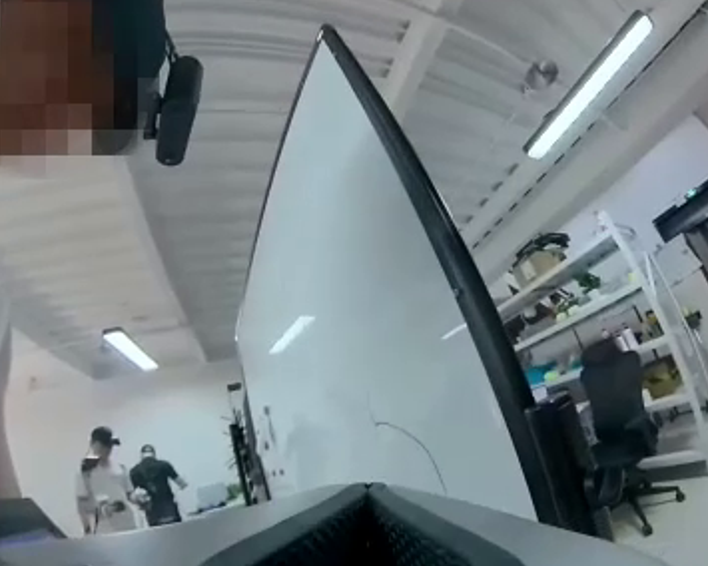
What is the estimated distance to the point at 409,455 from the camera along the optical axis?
241 millimetres

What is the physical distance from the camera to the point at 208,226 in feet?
7.531

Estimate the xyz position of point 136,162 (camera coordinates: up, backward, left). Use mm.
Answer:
(773, -1618, 1327)

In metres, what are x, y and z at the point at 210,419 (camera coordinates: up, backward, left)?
(-1.699, -3.417, 1.875)

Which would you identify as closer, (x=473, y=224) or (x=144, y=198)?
(x=144, y=198)

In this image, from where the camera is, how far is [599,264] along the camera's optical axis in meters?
2.229

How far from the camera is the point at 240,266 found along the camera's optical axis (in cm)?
284.7

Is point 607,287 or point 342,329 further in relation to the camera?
point 607,287

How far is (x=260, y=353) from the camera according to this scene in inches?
34.34

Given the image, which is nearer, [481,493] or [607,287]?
[481,493]

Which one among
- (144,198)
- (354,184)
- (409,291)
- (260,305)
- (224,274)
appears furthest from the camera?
(224,274)

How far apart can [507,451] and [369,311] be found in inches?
7.16

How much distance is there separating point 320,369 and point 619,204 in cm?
360.0

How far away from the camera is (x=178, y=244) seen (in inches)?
91.87

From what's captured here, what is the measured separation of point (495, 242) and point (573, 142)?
4.808 ft

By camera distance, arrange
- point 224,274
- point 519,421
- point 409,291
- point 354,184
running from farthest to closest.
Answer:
1. point 224,274
2. point 354,184
3. point 409,291
4. point 519,421

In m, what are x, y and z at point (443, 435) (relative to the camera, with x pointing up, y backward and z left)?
(-0.116, -0.204, -0.068)

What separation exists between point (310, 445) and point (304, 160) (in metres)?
0.495

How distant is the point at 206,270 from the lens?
2726mm

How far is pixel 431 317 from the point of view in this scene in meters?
0.221

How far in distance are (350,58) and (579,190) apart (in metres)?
3.184

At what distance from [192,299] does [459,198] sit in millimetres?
2967

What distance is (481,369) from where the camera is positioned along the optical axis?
0.181 m
